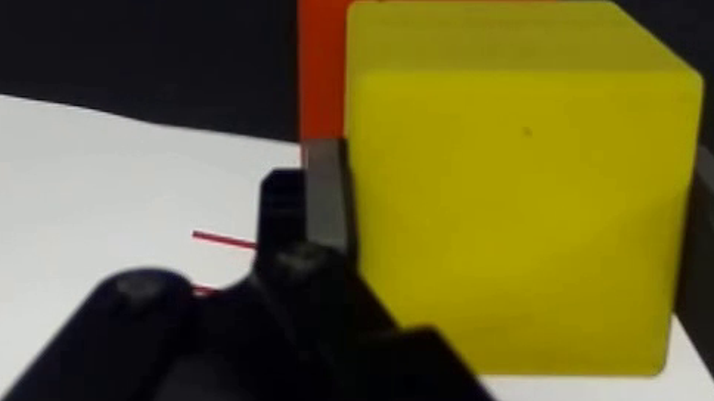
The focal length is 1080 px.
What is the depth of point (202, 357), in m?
0.121
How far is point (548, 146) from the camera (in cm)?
15.7
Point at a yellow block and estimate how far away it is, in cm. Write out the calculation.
Position in the image: (520, 99)
Edges: (354, 187), (688, 187)
Size in pixels = 688 - 354 = 334 px
Actual size: about 4.9 cm
Depth = focal length * actual size / size in pixels = 1080 * 4.9 / 334 = 15.8 cm
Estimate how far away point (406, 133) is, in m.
0.157
